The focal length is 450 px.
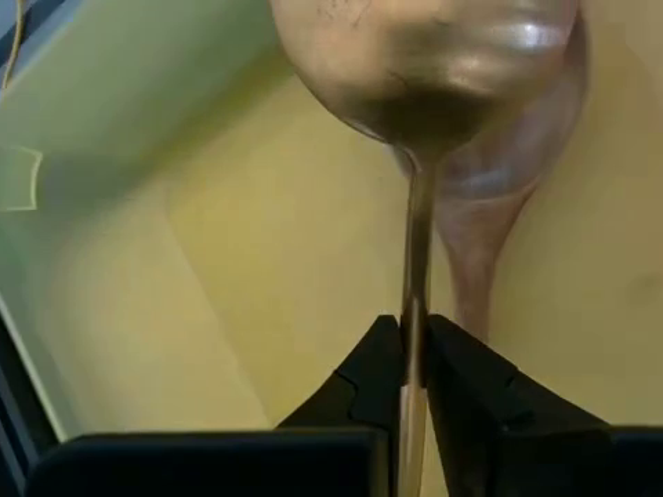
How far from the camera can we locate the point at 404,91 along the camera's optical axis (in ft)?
0.243

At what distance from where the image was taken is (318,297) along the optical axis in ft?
0.518

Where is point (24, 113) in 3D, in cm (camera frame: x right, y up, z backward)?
(-8.0, 3.5, -12.2)

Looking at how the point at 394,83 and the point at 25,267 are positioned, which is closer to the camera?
the point at 394,83

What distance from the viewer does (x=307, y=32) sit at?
76 millimetres

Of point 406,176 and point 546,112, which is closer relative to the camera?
point 546,112

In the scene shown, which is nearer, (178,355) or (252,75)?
(252,75)

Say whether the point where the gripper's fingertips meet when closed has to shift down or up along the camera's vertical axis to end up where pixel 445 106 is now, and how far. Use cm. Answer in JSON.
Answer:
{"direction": "up", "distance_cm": 4.5}

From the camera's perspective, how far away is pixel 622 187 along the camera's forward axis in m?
0.121

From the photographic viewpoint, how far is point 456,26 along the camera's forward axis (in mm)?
70

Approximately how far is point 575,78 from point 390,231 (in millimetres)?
70

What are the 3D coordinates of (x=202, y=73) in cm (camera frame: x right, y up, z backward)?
(-3.8, 5.2, -13.6)

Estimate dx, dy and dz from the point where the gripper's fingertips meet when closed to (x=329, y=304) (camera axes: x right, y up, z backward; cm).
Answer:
(-1.9, 0.1, -4.8)

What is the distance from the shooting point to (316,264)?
15.7cm

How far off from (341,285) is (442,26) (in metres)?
0.098

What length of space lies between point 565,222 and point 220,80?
0.114m

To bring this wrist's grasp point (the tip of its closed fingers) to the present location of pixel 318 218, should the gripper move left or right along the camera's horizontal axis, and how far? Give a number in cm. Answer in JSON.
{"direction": "left", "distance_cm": 2.2}

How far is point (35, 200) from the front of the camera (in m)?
0.136

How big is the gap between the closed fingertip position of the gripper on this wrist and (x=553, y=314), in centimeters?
5.1

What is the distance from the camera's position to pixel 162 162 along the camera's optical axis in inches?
6.54

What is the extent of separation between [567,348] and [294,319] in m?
0.090

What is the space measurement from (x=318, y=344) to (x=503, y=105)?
107mm

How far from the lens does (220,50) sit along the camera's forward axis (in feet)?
0.426

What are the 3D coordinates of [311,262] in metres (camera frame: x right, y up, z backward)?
(-0.007, -0.005, -0.158)

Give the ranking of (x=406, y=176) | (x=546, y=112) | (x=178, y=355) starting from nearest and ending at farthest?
(x=546, y=112)
(x=406, y=176)
(x=178, y=355)

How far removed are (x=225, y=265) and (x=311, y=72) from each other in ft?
0.337

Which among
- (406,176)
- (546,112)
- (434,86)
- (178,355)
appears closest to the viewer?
(434,86)
